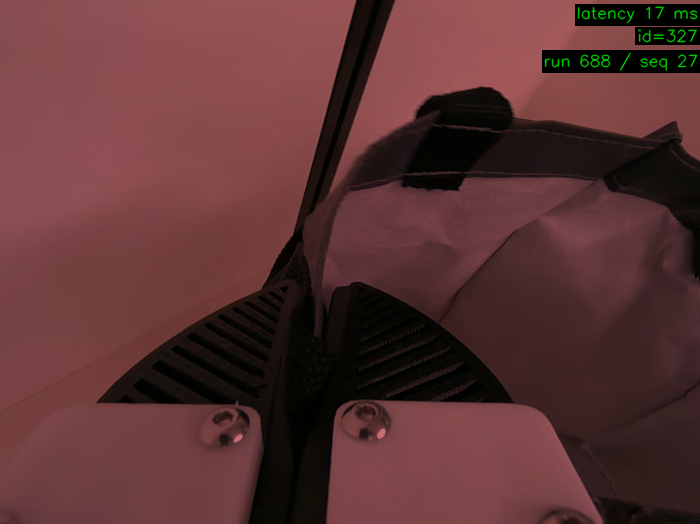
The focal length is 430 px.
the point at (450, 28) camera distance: 39.9cm.
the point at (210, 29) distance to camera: 23.3cm.
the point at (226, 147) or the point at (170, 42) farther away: The point at (226, 147).
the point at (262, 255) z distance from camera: 47.1cm.
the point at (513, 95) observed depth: 66.0cm.
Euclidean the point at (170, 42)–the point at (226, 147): 9.3cm.
